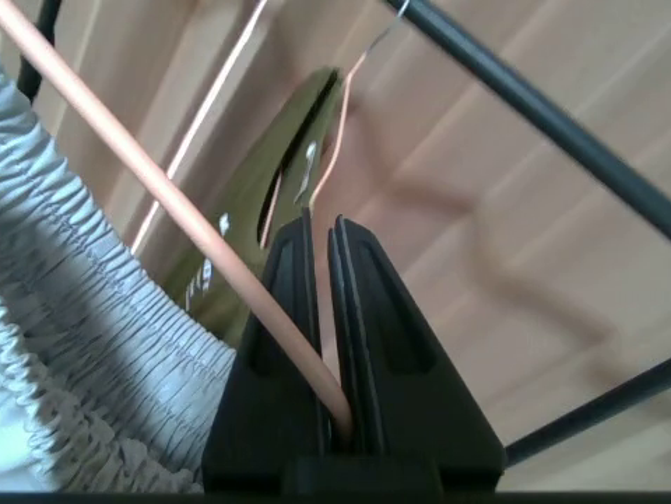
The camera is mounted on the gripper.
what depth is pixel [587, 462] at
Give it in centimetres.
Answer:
79.0cm.
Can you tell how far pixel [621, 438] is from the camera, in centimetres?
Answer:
74.8cm.
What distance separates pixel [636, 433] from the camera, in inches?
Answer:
28.9in.
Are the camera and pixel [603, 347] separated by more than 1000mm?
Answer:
No.
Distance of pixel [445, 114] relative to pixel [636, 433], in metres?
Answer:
0.576m.
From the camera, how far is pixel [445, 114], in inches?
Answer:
22.0in.
